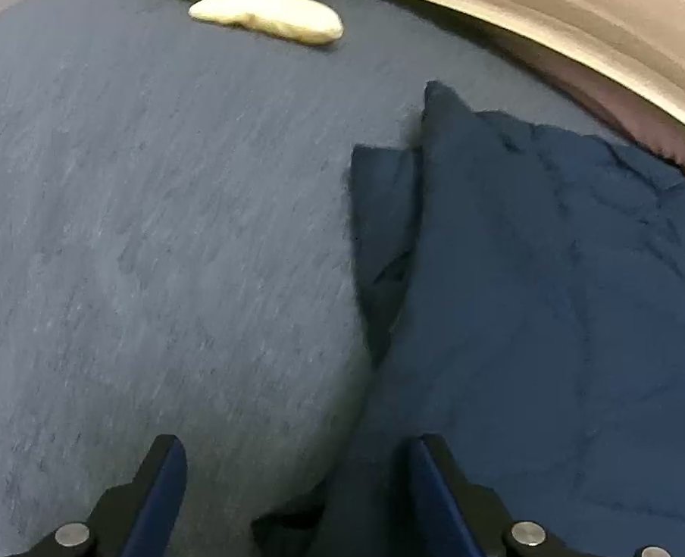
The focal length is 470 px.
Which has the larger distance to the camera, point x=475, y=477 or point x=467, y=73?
Point x=467, y=73
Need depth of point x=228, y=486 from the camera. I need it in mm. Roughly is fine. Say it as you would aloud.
One hundred nine millimetres
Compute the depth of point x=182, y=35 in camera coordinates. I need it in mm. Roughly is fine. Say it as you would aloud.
Two hundred seventy-four millimetres
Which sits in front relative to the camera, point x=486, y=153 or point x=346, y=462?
Point x=346, y=462
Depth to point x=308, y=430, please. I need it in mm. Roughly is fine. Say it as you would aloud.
One hundred twenty-six millimetres
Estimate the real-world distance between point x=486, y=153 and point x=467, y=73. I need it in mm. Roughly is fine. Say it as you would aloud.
Two hundred thirty-one millimetres
